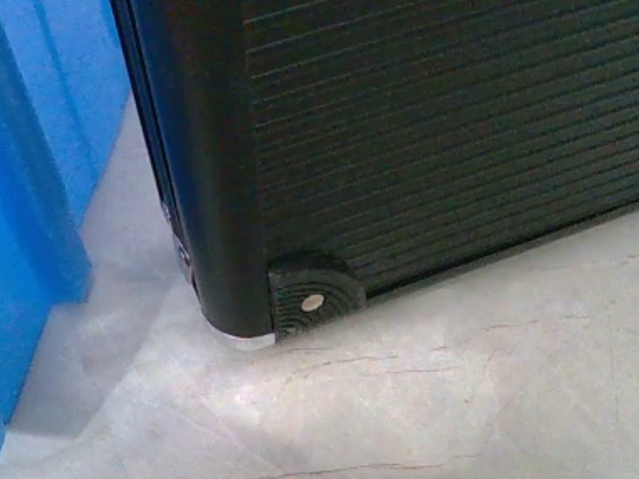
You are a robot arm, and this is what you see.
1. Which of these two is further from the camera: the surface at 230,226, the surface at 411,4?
the surface at 230,226
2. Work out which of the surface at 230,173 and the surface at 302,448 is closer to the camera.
the surface at 230,173
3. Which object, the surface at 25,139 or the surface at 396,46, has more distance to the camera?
the surface at 25,139
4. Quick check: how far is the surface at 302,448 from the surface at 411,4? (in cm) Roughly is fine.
11 cm
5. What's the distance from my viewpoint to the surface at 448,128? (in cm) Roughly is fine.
14 cm
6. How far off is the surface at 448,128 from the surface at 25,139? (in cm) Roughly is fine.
9 cm
